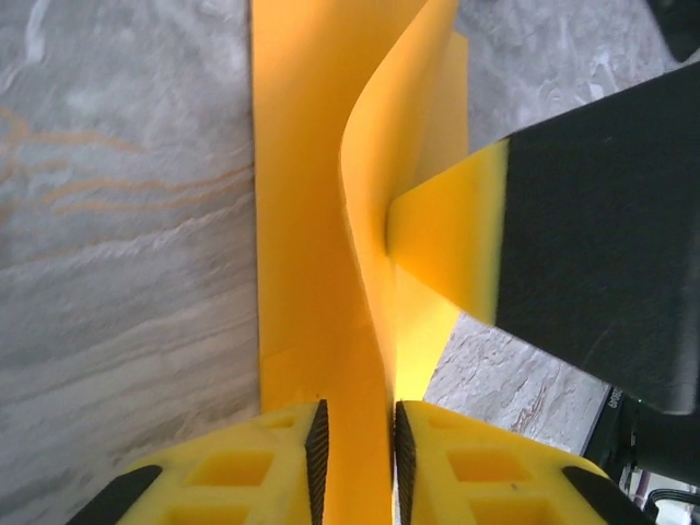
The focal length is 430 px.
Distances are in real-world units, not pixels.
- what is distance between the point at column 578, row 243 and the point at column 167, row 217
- Close to 75mm.
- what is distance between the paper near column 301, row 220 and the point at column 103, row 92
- Close to 47mm.
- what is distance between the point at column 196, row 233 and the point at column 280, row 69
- Close to 43mm.
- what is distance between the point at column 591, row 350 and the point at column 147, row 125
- Close to 89mm.
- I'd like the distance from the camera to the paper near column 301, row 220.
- That's 103mm.
